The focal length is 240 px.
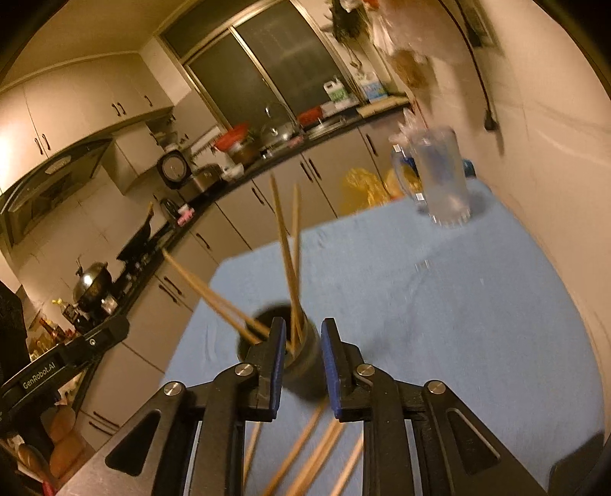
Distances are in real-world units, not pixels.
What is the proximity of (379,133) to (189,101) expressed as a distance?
62.92 inches

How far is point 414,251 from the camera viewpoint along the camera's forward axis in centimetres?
33.4

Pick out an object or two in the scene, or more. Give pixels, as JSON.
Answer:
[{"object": "glass mug", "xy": [442, 179]}]

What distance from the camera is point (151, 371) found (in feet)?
2.739

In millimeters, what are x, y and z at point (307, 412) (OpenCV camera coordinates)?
(8, 175, 234)

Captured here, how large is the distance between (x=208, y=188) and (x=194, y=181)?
4.65 inches

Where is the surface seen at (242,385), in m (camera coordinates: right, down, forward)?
(-0.020, 0.043, 0.071)

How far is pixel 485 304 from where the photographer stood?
209mm

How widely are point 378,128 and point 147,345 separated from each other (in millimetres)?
1609

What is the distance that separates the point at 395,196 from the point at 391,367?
671mm

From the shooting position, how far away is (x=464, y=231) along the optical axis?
0.994ft

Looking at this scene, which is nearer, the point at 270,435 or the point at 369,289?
the point at 270,435

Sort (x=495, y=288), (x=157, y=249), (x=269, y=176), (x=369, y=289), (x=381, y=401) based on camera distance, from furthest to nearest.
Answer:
(x=269, y=176) → (x=157, y=249) → (x=369, y=289) → (x=495, y=288) → (x=381, y=401)

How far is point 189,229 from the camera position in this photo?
130.4 cm

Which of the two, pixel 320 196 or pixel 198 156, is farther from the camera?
pixel 198 156

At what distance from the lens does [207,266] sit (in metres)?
1.374

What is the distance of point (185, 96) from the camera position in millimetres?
1465

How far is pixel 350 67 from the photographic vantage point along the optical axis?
3.968 ft
